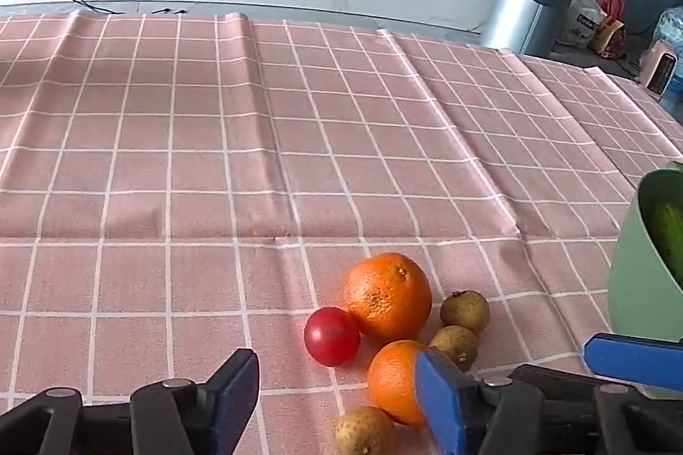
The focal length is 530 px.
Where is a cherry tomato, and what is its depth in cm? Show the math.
Position in the image: (332, 337)
Edge pixels: (320, 308), (341, 364)
Span in the image = √((341 - 320)² + (364 - 308)²) = 60 px
Physical span ≈ 2.8 cm
Distance from the camera = focal length × physical span / span in the image = 530 × 2.8 / 60 = 24.7 cm
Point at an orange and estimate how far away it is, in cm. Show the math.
Position in the image: (387, 293)
Edge pixels: (342, 306), (431, 290)
Span in the image = √((431 - 342)² + (306 - 290)²) = 90 px
Physical span ≈ 4.5 cm
Distance from the camera = focal length × physical span / span in the image = 530 × 4.5 / 90 = 26.5 cm
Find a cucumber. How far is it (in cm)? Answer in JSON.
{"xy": [672, 235], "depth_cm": 30.7}
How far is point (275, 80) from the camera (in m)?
0.45
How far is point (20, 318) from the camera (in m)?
0.23
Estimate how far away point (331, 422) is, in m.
0.23
